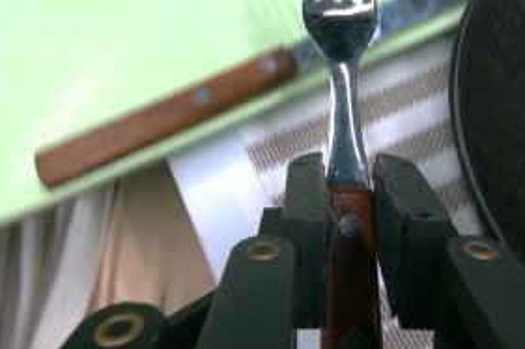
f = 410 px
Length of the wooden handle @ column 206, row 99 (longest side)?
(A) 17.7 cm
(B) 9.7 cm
(B)
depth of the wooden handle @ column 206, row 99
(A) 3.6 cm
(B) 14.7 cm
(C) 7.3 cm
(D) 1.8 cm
(B)
